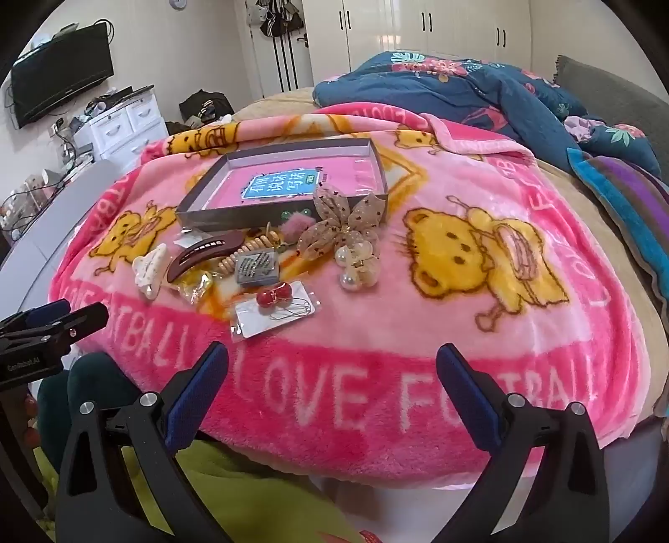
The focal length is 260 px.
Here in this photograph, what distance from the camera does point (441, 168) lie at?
40.4cm

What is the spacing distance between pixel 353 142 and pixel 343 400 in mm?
449

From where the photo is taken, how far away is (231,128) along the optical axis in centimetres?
52.2

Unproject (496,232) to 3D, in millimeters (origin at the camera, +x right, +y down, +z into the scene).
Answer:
(207, -53, 273)

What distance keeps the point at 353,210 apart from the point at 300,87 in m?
3.337

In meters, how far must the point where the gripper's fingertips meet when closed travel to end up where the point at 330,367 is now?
0.080

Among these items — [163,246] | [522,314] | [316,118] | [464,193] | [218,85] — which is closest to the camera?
[522,314]

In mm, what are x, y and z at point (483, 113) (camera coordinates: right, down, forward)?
(418, -448, 516)

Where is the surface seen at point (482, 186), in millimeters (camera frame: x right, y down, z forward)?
(251, -147, 360)

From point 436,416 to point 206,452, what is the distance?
0.723 feet

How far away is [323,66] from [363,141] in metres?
2.454

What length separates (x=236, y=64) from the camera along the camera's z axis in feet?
7.258

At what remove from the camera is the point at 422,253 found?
27.4cm

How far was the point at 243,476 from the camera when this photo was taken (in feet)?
0.648

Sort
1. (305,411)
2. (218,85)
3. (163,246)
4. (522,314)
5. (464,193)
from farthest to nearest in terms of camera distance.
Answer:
(218,85)
(464,193)
(163,246)
(522,314)
(305,411)

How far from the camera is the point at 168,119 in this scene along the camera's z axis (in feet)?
5.141

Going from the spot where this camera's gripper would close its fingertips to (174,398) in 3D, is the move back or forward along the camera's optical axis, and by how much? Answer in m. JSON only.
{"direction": "back", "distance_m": 0.064}

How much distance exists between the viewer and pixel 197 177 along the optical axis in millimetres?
481

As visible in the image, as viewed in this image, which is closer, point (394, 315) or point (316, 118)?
point (394, 315)

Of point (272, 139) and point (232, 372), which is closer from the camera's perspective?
point (232, 372)

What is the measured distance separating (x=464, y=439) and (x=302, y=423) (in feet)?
0.429

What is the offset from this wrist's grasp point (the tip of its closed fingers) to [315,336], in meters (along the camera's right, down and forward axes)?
(-0.016, 0.017, 0.090)

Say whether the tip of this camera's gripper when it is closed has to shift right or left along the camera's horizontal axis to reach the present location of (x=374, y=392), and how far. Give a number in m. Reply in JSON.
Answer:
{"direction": "right", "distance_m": 0.031}

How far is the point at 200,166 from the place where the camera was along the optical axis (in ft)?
1.732

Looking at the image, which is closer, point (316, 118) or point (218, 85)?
point (316, 118)

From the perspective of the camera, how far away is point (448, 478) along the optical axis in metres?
0.142

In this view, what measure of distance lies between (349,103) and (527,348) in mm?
654
